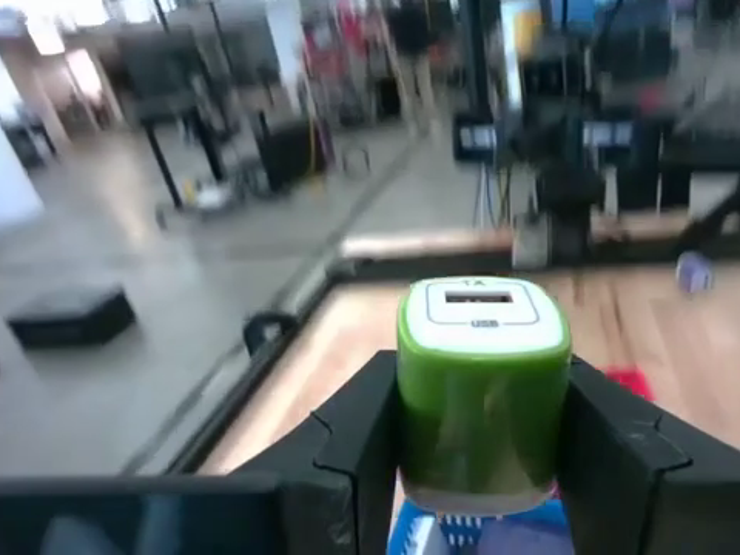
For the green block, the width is 1.1 inches.
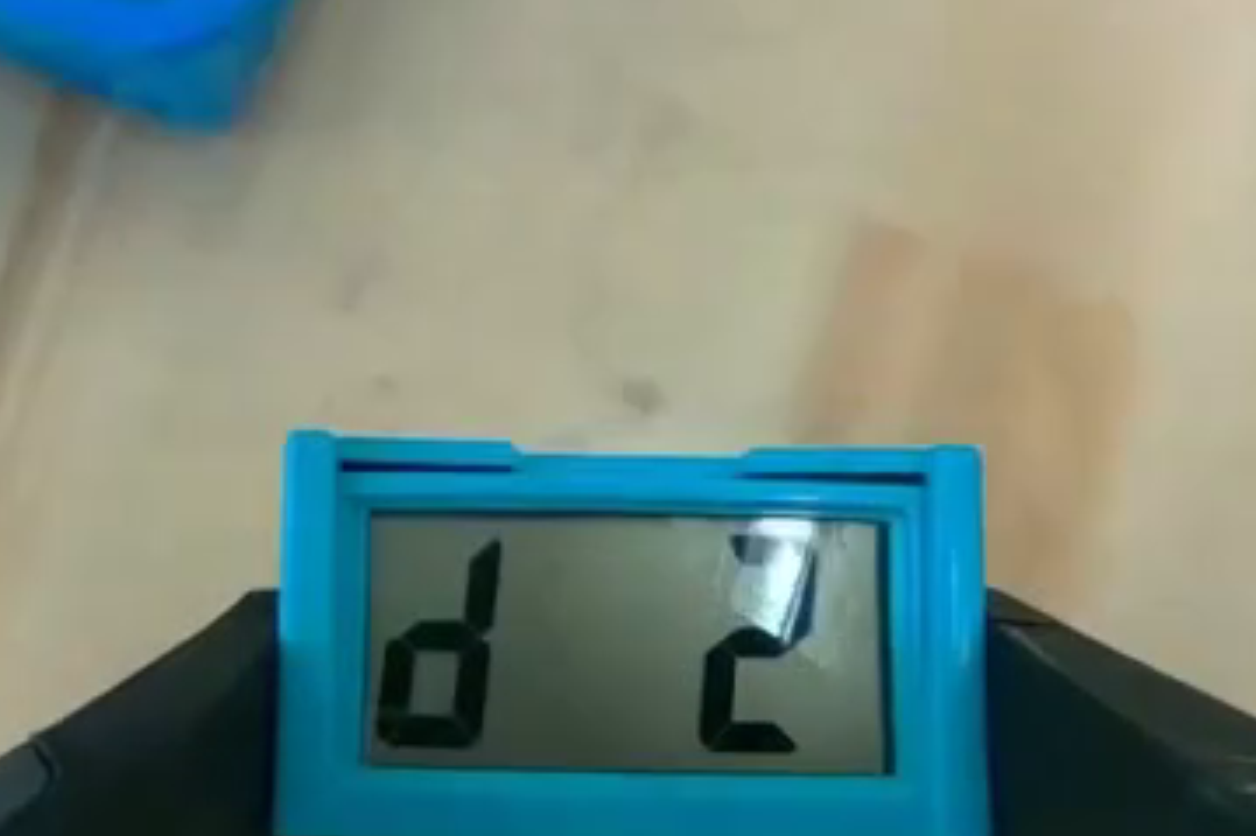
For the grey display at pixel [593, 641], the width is 0.8 inches.
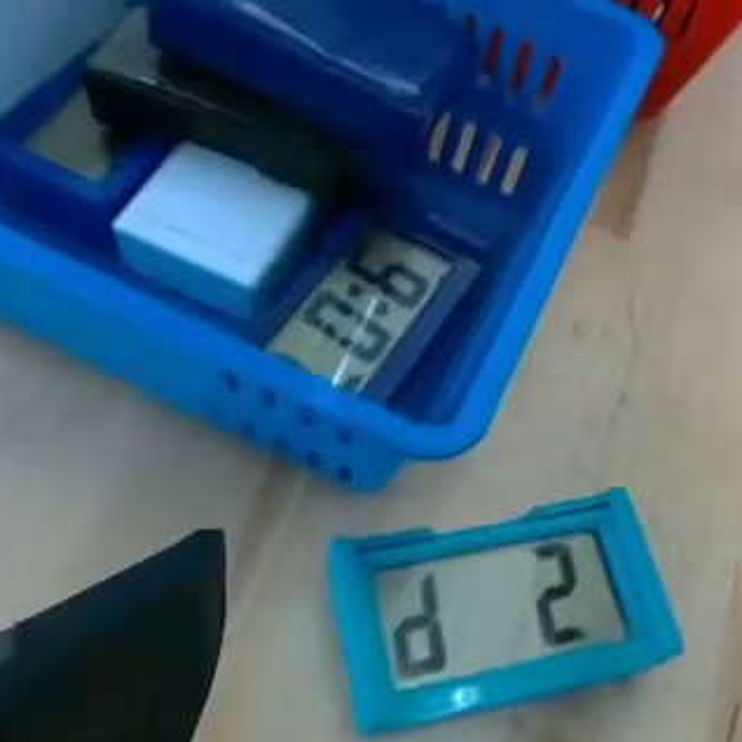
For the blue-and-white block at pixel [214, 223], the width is 1.4 inches.
